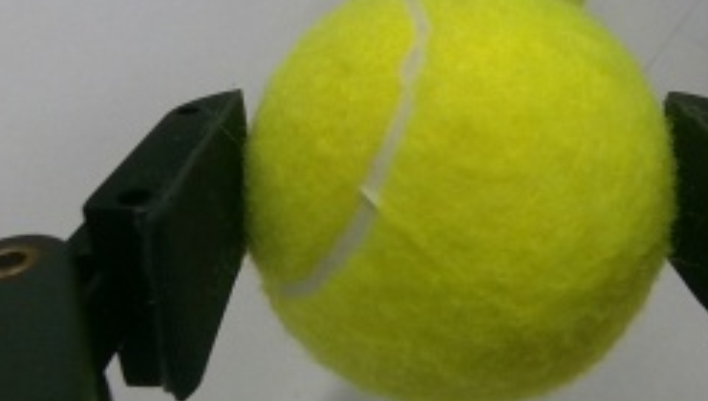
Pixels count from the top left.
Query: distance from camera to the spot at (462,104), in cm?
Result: Around 8.0 centimetres
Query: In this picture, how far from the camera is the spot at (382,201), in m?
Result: Around 0.082 metres
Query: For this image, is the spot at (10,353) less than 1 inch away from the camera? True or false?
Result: False
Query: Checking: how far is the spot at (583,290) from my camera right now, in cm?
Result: Around 8.2 centimetres
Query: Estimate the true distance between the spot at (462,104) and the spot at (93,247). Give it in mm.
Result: Around 49 millimetres
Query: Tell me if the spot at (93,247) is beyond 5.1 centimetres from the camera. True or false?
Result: True
